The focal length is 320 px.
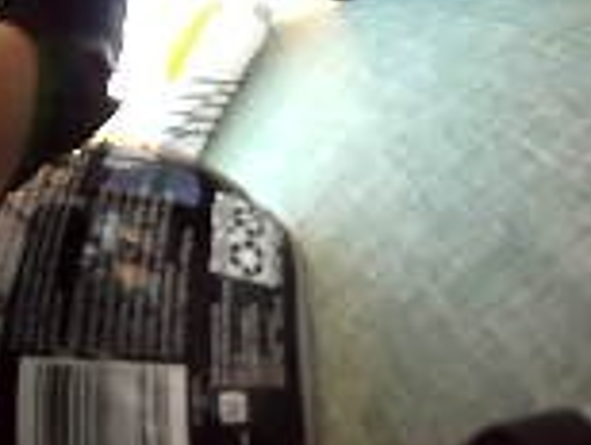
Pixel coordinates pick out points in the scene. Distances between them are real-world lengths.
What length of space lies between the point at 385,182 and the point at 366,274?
2.6 centimetres

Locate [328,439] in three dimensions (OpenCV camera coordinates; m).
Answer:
(0.007, 0.053, 0.064)

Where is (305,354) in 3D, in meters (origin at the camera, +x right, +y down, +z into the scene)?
(0.002, 0.036, 0.080)

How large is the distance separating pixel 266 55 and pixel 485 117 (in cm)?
20.2

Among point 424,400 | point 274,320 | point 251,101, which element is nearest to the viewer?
point 424,400

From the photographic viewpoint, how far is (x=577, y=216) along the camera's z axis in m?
0.045

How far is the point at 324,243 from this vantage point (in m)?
0.093

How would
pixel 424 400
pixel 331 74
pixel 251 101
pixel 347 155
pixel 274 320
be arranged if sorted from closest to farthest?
pixel 424 400
pixel 274 320
pixel 347 155
pixel 331 74
pixel 251 101

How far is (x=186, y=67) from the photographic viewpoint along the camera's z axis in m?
0.198

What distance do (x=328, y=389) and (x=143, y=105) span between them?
0.700ft

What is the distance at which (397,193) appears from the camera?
80 mm

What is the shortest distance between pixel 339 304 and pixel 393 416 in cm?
3.2

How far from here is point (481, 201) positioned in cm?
6.2

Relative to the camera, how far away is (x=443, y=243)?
65 mm

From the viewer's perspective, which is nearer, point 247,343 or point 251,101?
point 247,343

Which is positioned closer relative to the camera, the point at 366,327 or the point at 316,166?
the point at 366,327

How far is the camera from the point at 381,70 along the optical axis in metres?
0.109

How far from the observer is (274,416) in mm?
63

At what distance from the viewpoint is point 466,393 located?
4.7cm

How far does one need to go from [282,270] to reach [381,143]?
1.89 inches

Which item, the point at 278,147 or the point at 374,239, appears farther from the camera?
the point at 278,147

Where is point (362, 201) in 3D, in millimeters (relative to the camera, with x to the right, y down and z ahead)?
(19, -6, 88)
